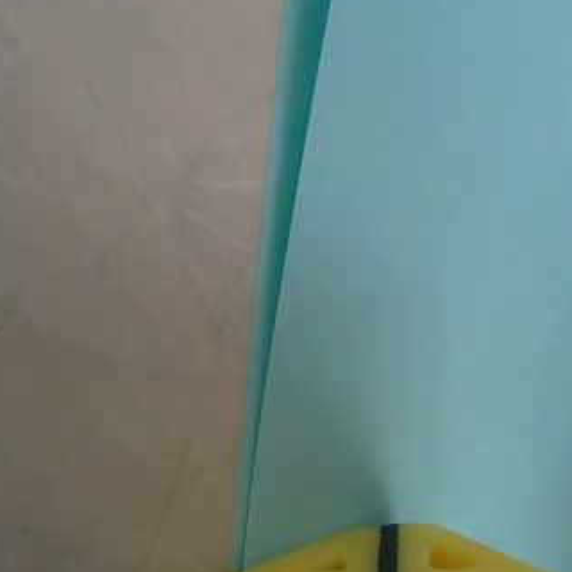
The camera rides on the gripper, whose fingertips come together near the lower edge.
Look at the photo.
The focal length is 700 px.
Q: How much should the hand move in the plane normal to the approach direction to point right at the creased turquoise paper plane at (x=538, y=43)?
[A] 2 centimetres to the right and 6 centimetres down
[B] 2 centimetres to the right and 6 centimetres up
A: B
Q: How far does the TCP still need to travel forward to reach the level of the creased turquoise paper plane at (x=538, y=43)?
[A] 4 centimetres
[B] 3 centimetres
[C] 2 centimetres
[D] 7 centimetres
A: C
